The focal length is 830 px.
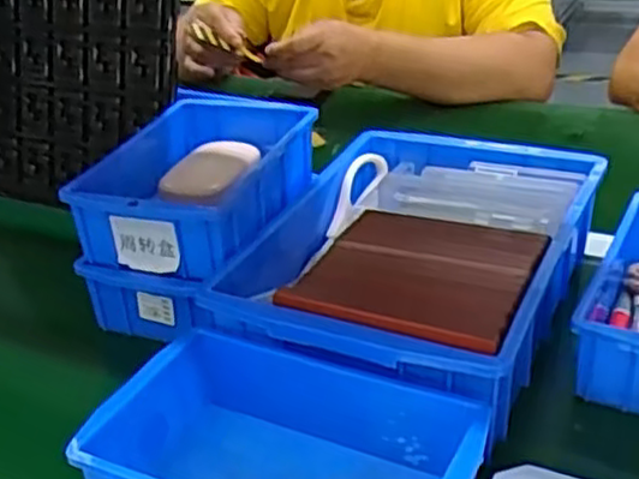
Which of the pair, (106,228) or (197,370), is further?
(106,228)

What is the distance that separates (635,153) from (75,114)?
0.593 meters

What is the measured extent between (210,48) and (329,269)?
1.700 feet

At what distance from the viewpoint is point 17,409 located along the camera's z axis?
81.6 cm

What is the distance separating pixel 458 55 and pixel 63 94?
0.475 meters

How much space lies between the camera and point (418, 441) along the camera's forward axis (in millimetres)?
494

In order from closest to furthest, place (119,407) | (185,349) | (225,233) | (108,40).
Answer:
1. (119,407)
2. (185,349)
3. (225,233)
4. (108,40)

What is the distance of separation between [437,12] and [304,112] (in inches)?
21.36

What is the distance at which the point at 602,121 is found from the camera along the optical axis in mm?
970

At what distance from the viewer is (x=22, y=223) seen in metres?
0.926

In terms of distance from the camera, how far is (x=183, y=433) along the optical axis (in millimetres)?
530

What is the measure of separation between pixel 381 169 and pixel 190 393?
1.000ft

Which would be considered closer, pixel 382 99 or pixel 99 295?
pixel 99 295

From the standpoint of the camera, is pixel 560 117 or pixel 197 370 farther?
pixel 560 117

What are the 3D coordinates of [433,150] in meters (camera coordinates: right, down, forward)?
(0.098, -0.077, 0.741)

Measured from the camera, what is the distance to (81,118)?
0.861 meters

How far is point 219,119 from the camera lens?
0.768 metres

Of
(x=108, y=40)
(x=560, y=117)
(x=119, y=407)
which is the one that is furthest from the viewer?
(x=560, y=117)

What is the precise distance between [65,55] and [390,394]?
1.851ft

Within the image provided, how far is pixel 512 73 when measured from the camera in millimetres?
1055

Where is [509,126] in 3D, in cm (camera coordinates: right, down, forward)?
(21.5, -12.8, 97.3)

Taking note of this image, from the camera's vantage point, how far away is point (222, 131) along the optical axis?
2.534ft

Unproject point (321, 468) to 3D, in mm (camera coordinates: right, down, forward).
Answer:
(1, 142, 508)
